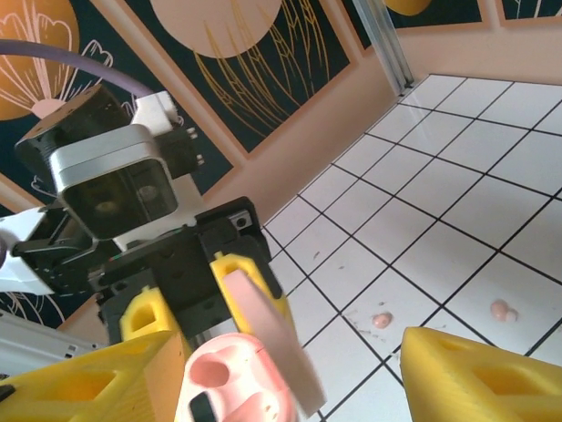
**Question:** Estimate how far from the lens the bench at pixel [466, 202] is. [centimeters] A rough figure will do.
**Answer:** It's 52 cm away.

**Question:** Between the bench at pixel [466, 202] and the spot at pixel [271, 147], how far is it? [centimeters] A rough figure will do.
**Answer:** roughly 42 cm

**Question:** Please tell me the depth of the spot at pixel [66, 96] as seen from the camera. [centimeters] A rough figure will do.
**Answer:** About 61 cm from the camera.

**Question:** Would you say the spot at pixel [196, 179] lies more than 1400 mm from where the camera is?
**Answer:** No

